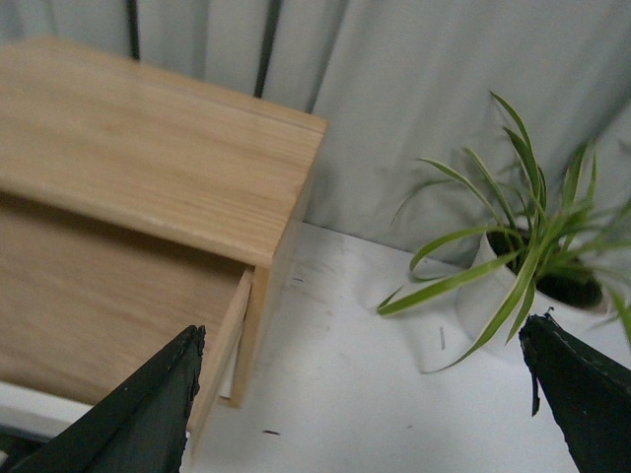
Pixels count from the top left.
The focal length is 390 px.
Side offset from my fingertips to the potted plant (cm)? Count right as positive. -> 24.4
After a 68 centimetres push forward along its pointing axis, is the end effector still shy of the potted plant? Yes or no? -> No
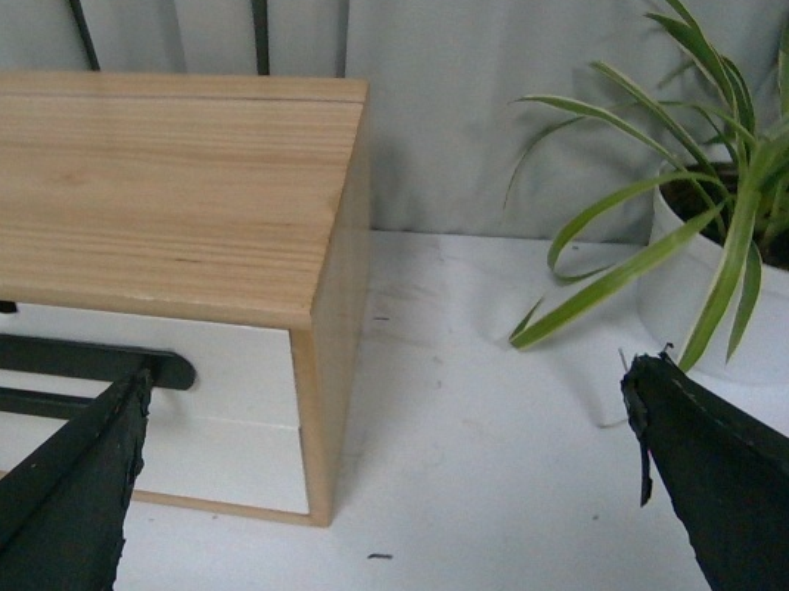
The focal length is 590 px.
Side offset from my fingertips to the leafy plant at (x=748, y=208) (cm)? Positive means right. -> 27.7
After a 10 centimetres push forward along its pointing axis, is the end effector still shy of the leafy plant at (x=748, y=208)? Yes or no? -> Yes
